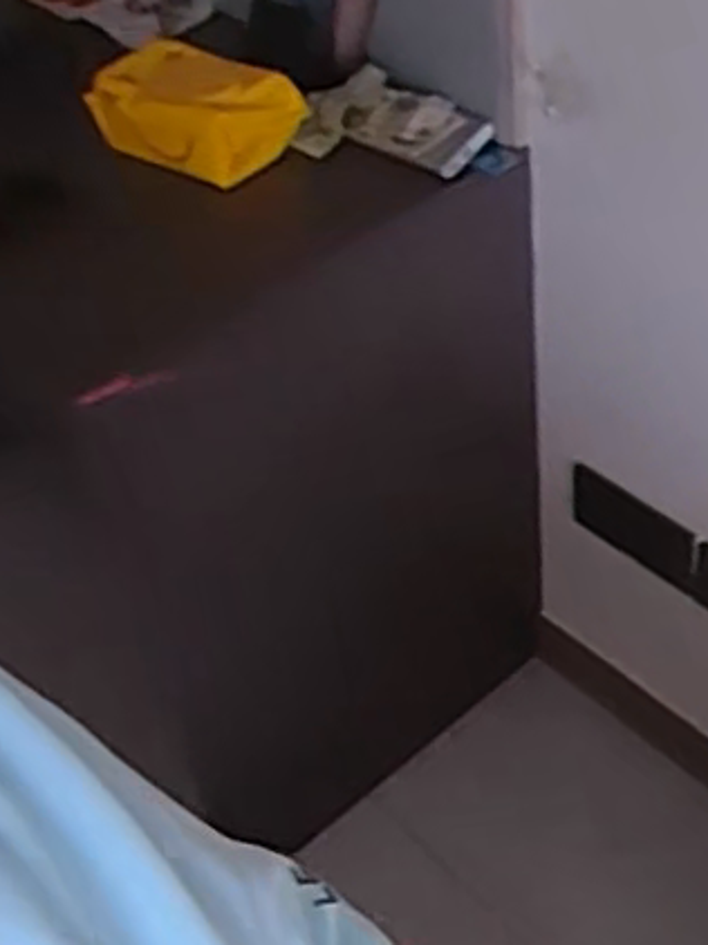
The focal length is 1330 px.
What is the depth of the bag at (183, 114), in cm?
119.5
